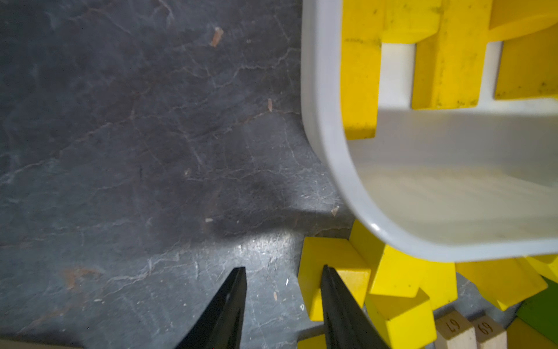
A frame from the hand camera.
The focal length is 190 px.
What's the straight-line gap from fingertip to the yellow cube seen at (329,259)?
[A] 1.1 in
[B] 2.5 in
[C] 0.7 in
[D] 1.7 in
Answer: [A] 1.1 in
